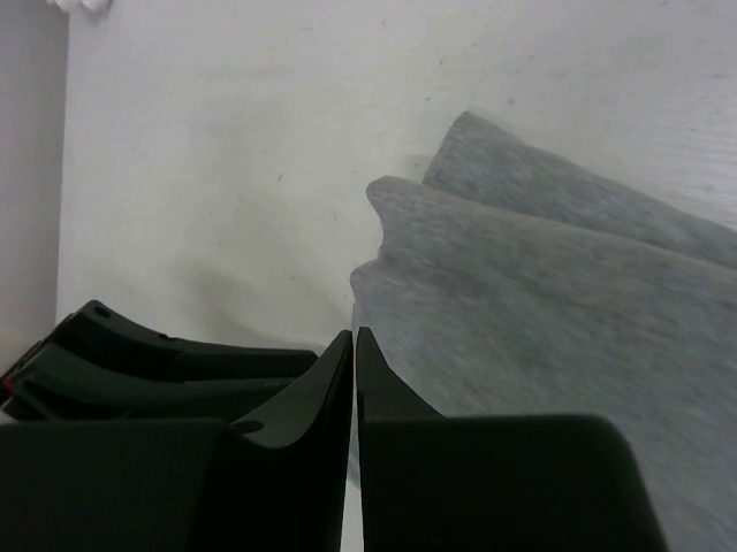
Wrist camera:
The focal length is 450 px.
(1) I want to know how far point (350,79) is from the camera. [inches]
Solution: 9
(2) Would point (73,268) be more than 11 in from the camera in this shot?
Solution: Yes.
(3) From this vantage point, how far off is point (32,299)? [inches]
Solution: 23
(4) Give the depth of point (690,168) relative to the camera. [inches]
Solution: 6
